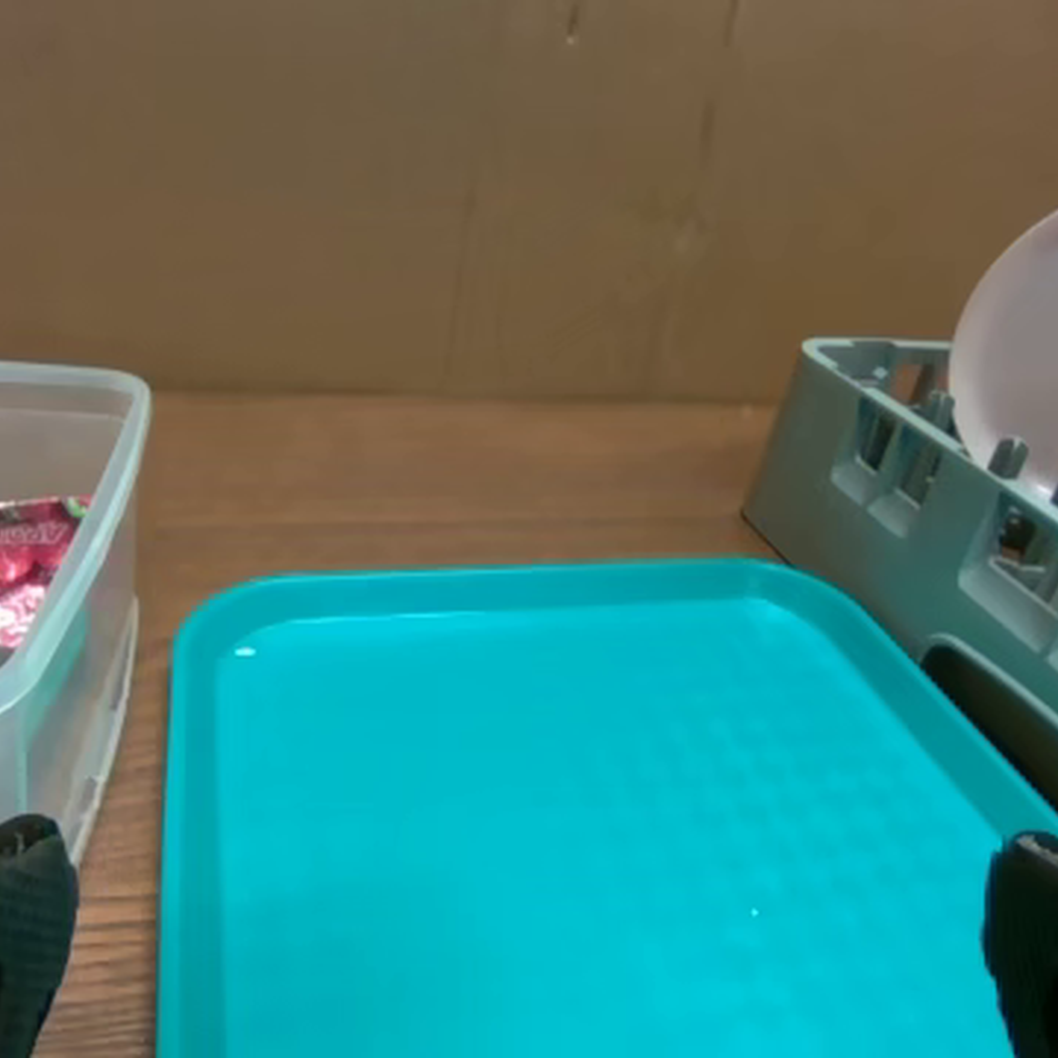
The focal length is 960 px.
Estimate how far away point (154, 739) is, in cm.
33.7
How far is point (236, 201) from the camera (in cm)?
54.5
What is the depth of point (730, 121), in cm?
59.1
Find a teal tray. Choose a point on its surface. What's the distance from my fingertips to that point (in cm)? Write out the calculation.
Where the fingertips would meet: pixel (524, 871), depth ≈ 9.5 cm
Teal tray: pixel (595, 812), depth ≈ 33.3 cm
Forward = object depth - fingertip depth = 33.3 - 9.5 = 23.8 cm
Right of the fingertips ≈ 2.2 cm
Down from the fingertips ≈ 6.4 cm
Distance = sqrt(forward^2 + right^2 + down^2) = sqrt(23.8^2 + 2.2^2 + 6.4^2) = 24.7 cm
